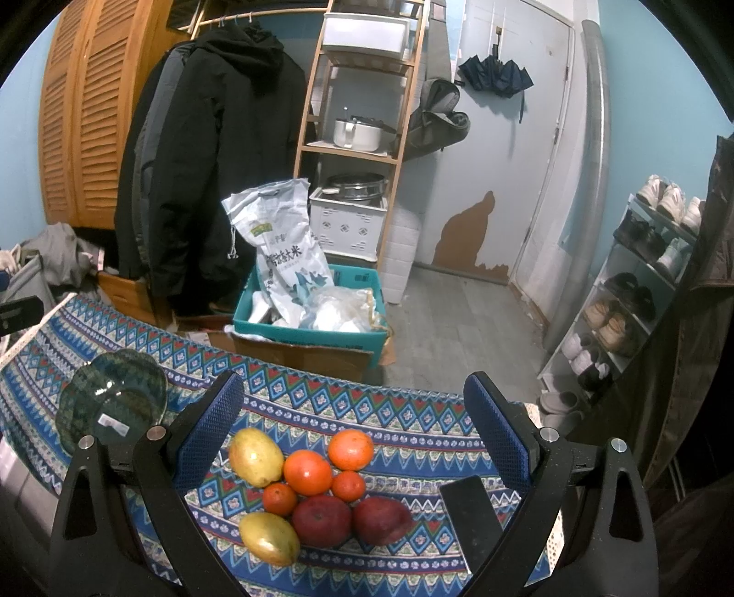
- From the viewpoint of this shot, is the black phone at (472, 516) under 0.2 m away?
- no
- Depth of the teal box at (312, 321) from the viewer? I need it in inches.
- Roughly 25.8 in.
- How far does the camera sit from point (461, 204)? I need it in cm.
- 153.4 cm, roughly.
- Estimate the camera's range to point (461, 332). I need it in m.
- That's 1.291 m.
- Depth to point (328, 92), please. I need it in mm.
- Approximately 866 mm.
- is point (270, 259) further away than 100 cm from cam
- no
